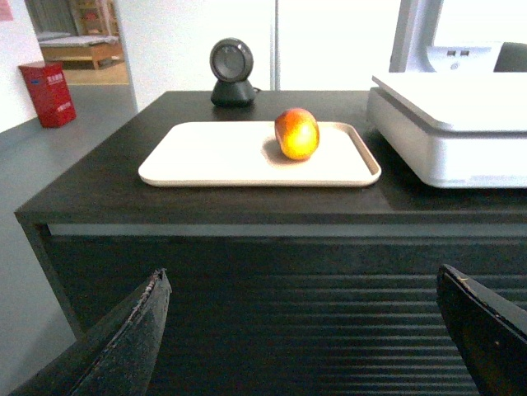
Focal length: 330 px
need width of the dark red mango
(Unit: m) A rough figure will do. Leave out the unit. Answer: 0.06
What's the z-distance of the checkout from the camera? (Unit: m) A rough figure will do. Leave out the unit. Answer: 0.36
Kindly provide the distance between the checkout and the round black barcode scanner. (Unit: m) A rough figure will do. Leave out the unit. Answer: 0.45
Distance from camera: which is greater, the round black barcode scanner or the beige flat tray? Answer: round black barcode scanner
